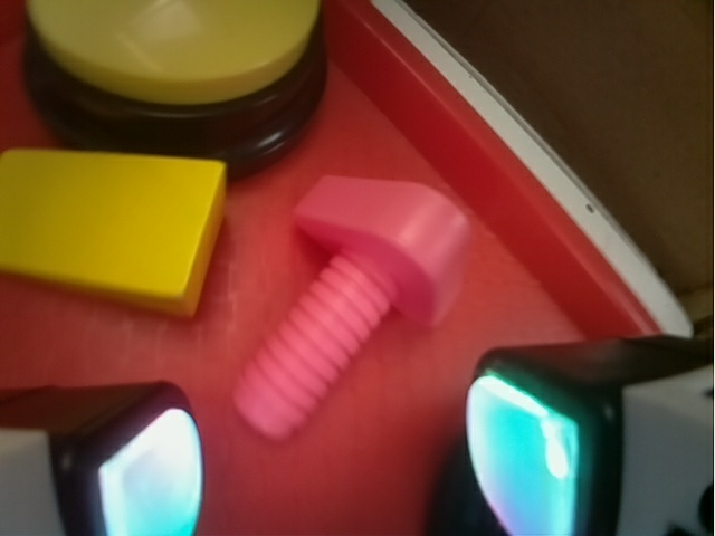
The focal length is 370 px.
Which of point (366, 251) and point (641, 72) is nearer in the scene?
point (366, 251)

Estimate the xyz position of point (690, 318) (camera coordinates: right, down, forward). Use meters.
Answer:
(0.168, 0.022, 0.160)

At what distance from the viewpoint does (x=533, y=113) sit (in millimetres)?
157

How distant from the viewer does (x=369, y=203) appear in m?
0.082

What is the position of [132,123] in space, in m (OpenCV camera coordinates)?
(-0.049, -0.035, 0.083)

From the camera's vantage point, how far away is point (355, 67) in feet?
0.396

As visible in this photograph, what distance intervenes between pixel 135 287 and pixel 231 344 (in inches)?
1.10

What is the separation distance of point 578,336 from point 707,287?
91mm

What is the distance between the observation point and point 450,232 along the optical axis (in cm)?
7.6

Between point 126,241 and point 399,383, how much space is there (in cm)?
7.8

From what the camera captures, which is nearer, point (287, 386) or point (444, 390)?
point (287, 386)

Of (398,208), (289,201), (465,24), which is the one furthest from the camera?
(465,24)

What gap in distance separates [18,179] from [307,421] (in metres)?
0.093

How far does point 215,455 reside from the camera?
86 mm

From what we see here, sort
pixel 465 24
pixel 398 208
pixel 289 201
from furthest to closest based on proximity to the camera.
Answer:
pixel 465 24 > pixel 289 201 > pixel 398 208

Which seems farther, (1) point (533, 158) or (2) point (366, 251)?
(1) point (533, 158)

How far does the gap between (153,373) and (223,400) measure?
0.018 metres

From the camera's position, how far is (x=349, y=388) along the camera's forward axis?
100 millimetres

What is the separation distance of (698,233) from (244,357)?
191 mm

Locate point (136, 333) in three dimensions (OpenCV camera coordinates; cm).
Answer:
(-4.9, 1.5, 8.8)

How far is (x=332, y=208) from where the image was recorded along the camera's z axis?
88mm

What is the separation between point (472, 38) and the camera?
153mm

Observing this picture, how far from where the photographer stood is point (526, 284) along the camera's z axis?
0.127 m
